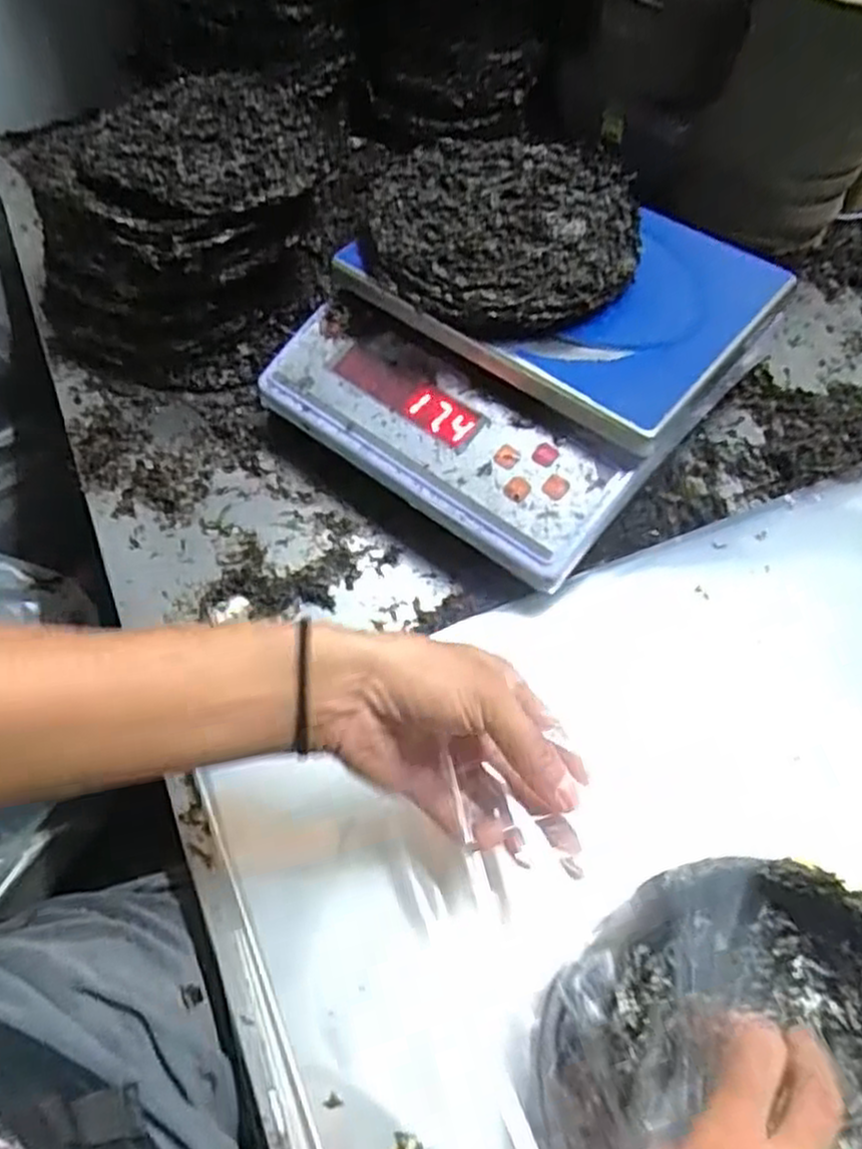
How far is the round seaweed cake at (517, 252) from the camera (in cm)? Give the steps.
Edges: (358, 243), (641, 241)
True size ≈ 20.3 cm
Apparent size = √((641 − 358)² + (243 − 241)²) = 283 px
Focal length ≈ 780 px
Depth = focal length × true size / apparent size = 780 × 20.3 / 283 = 56.0 cm
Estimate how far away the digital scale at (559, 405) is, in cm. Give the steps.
Edges: (342, 248), (661, 465)
True size ≈ 28.2 cm
Apparent size = √((661 − 342)² + (465 − 248)²) = 386 px
Depth = focal length × true size / apparent size = 780 × 28.2 / 386 = 57.0 cm
